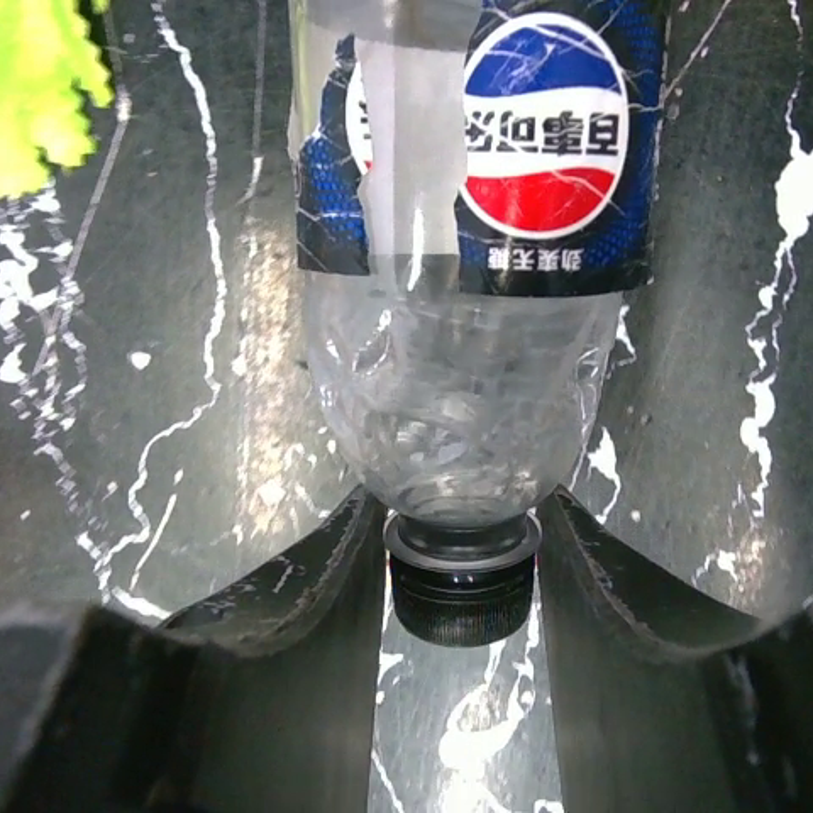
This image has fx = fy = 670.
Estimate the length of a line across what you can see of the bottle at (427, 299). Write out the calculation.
Real span: about 4.9 cm
Edges: (305, 299), (620, 299)
Span in pixels = 620 - 305 = 315 px
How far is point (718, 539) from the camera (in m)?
0.18
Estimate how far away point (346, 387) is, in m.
0.11
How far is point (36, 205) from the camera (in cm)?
16.2
